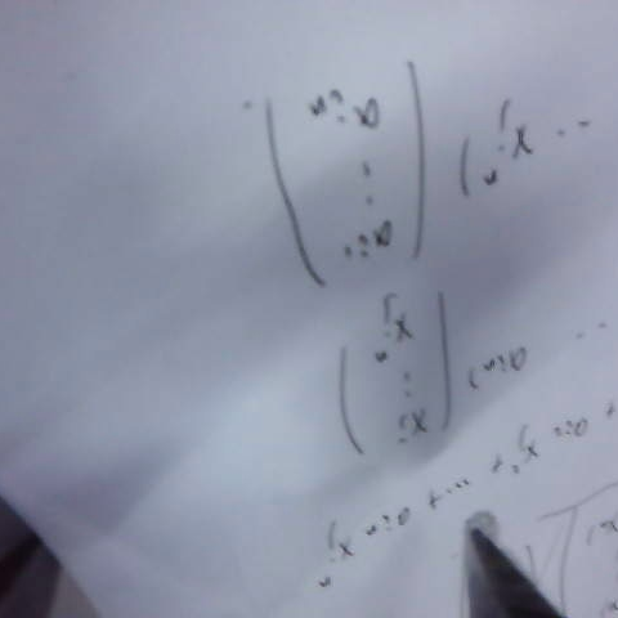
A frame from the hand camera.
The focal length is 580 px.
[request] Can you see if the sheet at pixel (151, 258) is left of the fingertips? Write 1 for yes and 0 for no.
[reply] 1
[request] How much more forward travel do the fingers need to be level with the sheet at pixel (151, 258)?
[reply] I'd say 0.010 m.
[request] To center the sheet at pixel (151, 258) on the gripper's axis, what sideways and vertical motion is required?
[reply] The gripper should go 0.013 m to the left and 0.045 m up.
